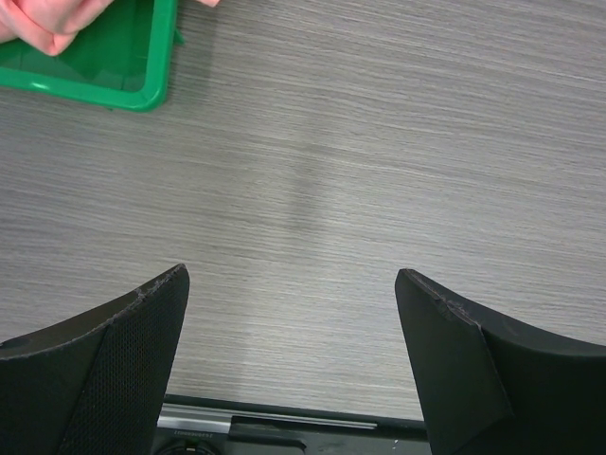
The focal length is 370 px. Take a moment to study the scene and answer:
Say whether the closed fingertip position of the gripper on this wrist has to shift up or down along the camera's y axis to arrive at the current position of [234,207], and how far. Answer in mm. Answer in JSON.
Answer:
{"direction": "up", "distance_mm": 37}

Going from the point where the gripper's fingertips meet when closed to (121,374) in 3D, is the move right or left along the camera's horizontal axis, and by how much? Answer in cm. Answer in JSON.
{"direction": "left", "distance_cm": 4.2}

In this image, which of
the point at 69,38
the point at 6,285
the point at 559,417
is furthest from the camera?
the point at 6,285

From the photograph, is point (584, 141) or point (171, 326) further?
point (584, 141)

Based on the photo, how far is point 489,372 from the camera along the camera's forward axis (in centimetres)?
8.0

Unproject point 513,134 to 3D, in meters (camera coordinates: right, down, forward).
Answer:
(0.184, -0.084, 0.324)

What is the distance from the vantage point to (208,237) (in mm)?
310

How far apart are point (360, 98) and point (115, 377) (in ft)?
0.917

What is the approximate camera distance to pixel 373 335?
332 millimetres

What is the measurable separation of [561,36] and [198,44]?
1.011 feet

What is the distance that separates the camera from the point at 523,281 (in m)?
0.339

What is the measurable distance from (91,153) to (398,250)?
26.6 cm

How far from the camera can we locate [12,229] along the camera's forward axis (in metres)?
0.294

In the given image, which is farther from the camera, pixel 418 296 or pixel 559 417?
pixel 418 296

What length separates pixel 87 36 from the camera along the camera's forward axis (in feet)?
0.930

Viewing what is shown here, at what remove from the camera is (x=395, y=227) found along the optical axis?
0.323 m

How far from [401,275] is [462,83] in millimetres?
243

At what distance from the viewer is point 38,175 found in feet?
0.957

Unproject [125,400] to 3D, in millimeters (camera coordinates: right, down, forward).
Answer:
(-45, 43, 93)

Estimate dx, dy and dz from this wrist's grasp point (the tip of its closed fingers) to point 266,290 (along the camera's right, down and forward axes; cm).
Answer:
(-2.9, 3.4, 17.0)

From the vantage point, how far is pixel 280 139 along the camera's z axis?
1.006 ft

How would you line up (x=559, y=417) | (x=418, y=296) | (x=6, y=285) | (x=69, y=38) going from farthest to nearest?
(x=6, y=285) → (x=69, y=38) → (x=418, y=296) → (x=559, y=417)

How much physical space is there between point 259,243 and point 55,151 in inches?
6.98

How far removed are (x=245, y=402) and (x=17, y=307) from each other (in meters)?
0.205

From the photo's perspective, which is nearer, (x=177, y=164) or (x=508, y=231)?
(x=177, y=164)

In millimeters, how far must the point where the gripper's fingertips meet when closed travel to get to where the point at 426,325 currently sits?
55

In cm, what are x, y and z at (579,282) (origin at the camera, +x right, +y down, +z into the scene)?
(25.8, 5.0, 34.4)
